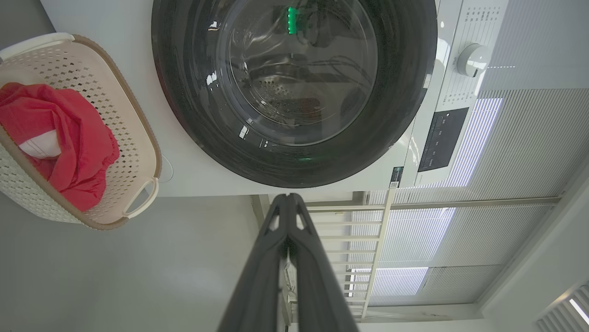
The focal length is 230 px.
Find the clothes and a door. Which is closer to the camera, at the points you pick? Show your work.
Clothes: pixel (68, 129), depth ≈ 33.9 cm
Door: pixel (193, 115), depth ≈ 45.1 cm
Compare the depths: 33.9 < 45.1
Closer: clothes
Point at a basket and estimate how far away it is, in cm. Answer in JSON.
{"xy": [138, 138], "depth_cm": 49.9}
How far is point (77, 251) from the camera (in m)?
0.459
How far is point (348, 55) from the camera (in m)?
0.440
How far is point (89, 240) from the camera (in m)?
0.486
